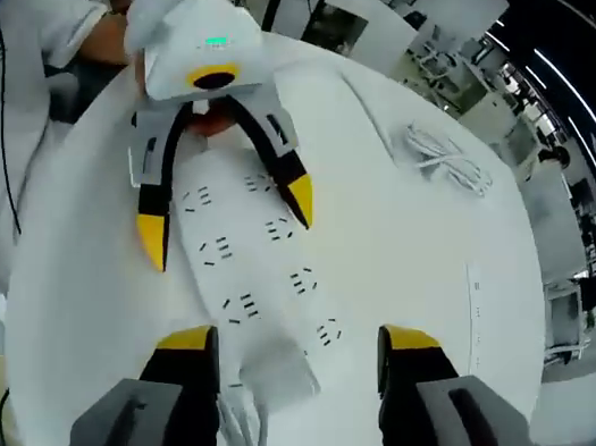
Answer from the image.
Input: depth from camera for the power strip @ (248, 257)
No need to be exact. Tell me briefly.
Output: Close to 17 centimeters.
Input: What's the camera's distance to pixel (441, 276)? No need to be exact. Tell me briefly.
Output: About 28 centimeters from the camera.
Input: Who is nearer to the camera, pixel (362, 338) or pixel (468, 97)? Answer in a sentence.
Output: Pixel (362, 338) is closer to the camera.
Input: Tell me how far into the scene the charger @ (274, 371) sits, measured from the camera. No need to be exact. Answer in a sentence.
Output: I'd estimate 14 centimeters.
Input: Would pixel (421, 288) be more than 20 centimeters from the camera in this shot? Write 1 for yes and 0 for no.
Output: 1
